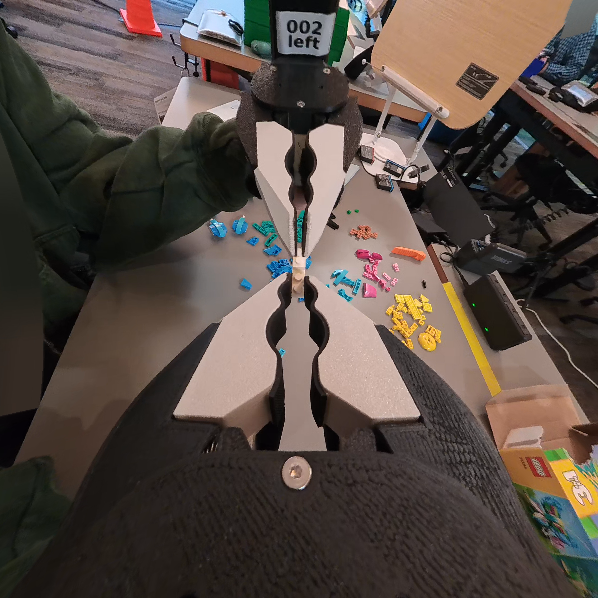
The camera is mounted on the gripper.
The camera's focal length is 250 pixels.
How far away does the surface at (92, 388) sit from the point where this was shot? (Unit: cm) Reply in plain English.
Approximately 26.7 cm.
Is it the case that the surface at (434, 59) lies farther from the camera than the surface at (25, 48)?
No
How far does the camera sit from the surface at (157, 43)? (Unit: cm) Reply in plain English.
It's roughly 236.6 cm from the lens.
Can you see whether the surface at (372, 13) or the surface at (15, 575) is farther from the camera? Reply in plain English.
That's the surface at (372, 13).
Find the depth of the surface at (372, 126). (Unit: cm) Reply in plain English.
It's about 83.1 cm away.
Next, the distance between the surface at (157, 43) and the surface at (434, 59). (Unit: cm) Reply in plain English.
It comes to 308.3 cm.
